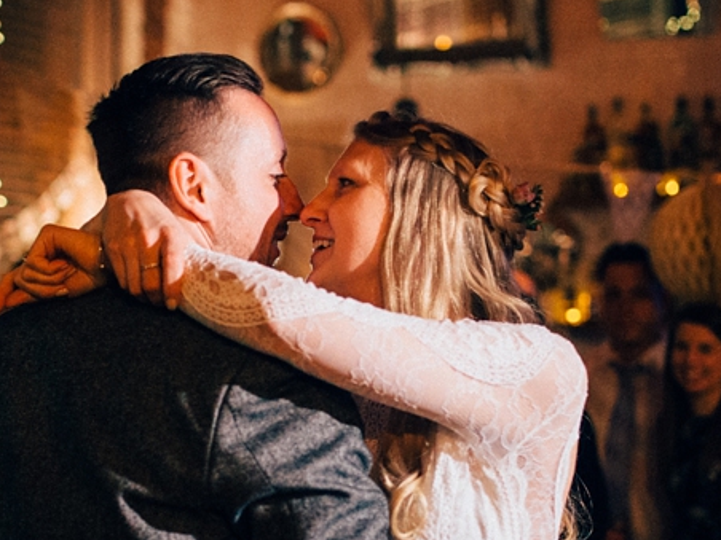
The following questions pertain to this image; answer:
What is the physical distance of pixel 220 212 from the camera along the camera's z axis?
4.83ft

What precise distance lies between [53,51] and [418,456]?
24.0 ft

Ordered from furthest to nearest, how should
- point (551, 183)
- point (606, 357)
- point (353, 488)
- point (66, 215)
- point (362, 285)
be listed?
1. point (66, 215)
2. point (551, 183)
3. point (606, 357)
4. point (362, 285)
5. point (353, 488)

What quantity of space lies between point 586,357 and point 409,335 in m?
3.23

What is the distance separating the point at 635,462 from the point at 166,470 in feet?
10.1

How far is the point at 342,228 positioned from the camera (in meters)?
1.56

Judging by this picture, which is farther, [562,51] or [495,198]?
[562,51]

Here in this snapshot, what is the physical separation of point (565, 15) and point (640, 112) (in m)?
0.67

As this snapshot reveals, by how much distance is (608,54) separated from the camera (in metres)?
7.47

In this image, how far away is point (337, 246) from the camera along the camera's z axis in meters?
1.57

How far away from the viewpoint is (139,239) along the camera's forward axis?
4.43 feet

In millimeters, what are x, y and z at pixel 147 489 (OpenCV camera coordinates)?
(-177, 183, 1280)

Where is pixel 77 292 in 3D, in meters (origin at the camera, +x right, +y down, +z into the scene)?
(-0.26, 0.02, 1.45)

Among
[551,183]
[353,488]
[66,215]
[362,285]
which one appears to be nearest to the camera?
[353,488]

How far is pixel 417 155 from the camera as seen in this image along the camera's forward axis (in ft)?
5.10

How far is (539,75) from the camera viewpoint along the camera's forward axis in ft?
25.1

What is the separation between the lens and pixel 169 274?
1.33m

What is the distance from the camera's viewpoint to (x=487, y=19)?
7695 millimetres

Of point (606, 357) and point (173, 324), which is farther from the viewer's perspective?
point (606, 357)

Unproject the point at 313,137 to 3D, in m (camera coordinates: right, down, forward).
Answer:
(-0.25, -0.68, 8.13)

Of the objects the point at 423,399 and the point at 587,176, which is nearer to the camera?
the point at 423,399

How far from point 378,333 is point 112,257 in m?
0.24

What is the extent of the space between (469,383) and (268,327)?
212mm
